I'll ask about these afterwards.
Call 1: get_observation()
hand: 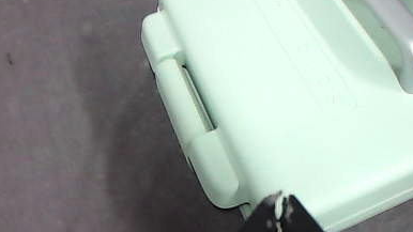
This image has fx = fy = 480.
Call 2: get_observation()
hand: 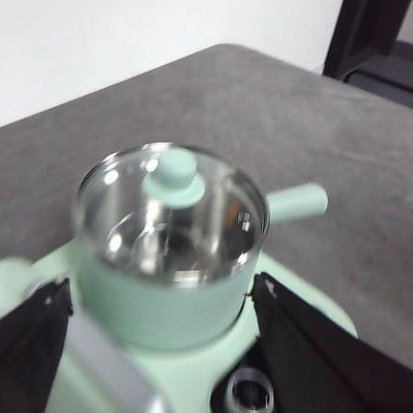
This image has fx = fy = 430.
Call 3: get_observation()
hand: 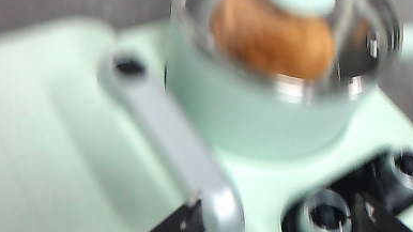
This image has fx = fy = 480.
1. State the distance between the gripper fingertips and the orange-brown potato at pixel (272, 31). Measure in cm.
21.4
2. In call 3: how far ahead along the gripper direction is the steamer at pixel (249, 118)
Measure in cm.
17.7
